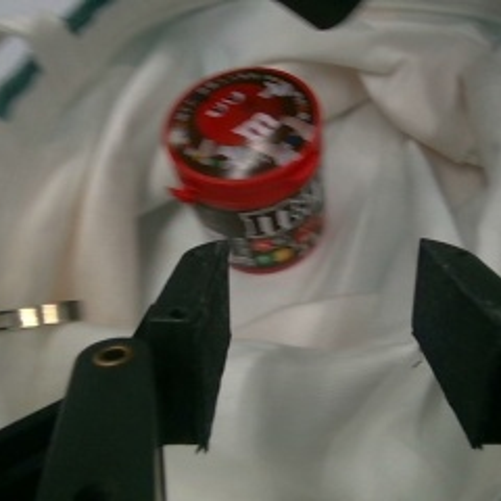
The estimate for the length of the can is 4 inches.
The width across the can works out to 2 inches.
